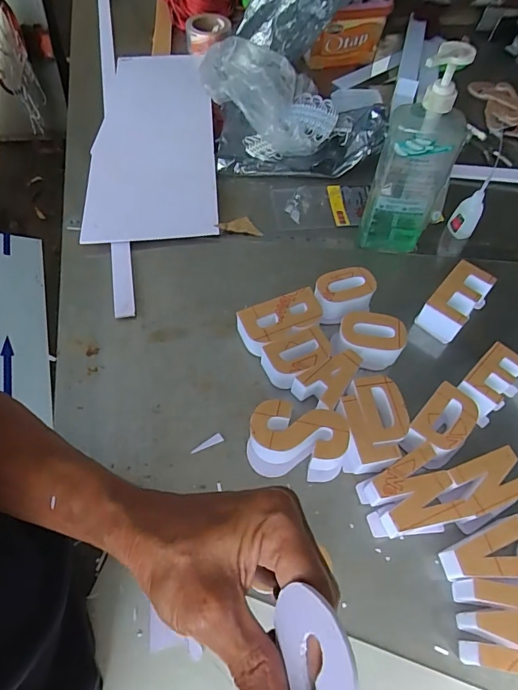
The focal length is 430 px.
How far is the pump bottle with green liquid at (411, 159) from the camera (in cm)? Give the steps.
Opposite edges: (453, 40), (393, 252)
Real size ≈ 30.1 cm
Apparent size = sqrt((453 - 393)^2 + (252 - 40)^2) = 220 px
Distance from the camera = focal length * real size / apparent size = 430 * 30.1 / 220 = 58.8 cm
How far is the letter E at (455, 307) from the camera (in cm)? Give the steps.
Opposite edges: (482, 269), (429, 335)
Real size ≈ 12.1 cm
Apparent size = sqrt((482 - 429)^2 + (335 - 269)^2) = 85 px
Distance from the camera = focal length * real size / apparent size = 430 * 12.1 / 85 = 61.2 cm
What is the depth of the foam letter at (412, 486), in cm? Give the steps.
Opposite edges: (368, 520), (457, 485)
Real size ≈ 10.6 cm
Apparent size = sqrt((457 - 368)^2 + (520 - 485)^2) = 96 px
Distance from the camera = focal length * real size / apparent size = 430 * 10.6 / 96 = 47.5 cm
